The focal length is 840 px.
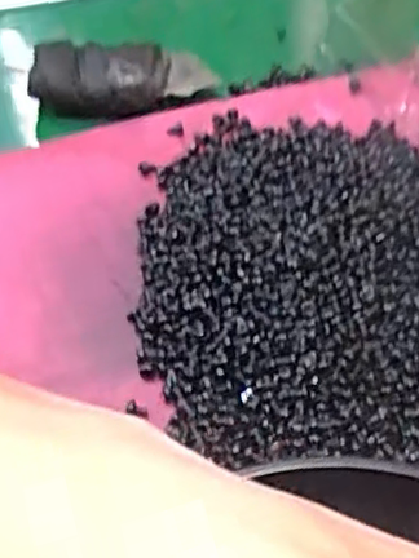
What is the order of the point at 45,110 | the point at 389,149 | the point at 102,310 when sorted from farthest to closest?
the point at 45,110
the point at 389,149
the point at 102,310

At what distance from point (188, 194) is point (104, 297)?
0.048 meters

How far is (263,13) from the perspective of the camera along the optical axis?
1.302ft

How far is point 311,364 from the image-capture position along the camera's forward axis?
9.46 inches

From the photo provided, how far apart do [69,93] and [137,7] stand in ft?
0.256

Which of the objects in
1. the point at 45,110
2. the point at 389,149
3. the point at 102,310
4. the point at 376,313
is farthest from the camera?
the point at 45,110

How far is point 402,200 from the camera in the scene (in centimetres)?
27.2

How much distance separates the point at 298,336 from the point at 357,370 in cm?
2.0

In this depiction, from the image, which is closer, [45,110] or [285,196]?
[285,196]

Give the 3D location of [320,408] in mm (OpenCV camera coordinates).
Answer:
(32, 37, 238)

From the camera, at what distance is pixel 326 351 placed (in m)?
0.242

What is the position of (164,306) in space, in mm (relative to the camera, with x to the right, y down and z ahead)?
(-14, 9, 264)

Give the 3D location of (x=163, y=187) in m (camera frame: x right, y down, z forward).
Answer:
(-0.016, -0.032, 0.304)

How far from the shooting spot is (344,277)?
0.826ft

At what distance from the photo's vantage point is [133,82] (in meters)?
0.340

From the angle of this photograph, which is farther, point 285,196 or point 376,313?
point 285,196

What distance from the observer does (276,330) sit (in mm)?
247

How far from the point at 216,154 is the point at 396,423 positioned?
0.122 meters

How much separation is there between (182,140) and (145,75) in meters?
0.036

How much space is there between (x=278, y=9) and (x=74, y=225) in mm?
158

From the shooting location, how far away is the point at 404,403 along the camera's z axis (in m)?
0.241

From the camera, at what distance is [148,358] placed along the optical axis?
258 millimetres
